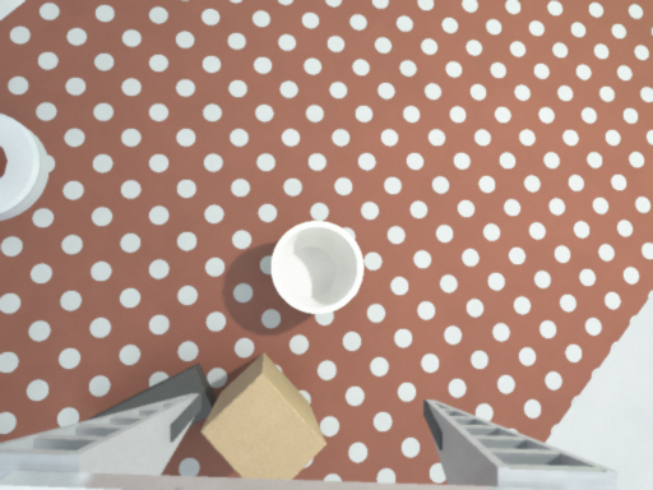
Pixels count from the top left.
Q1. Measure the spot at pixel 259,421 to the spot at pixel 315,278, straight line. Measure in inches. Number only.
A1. 6

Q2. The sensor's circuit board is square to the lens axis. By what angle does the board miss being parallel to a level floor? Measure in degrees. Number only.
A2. 10

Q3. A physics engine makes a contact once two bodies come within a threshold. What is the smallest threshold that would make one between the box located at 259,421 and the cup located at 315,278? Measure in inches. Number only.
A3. 2

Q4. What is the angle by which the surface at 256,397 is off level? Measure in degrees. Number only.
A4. 0

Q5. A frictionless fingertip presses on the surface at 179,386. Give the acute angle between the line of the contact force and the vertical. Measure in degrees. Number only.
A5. 0

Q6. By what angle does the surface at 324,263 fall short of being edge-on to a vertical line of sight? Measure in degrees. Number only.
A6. 89

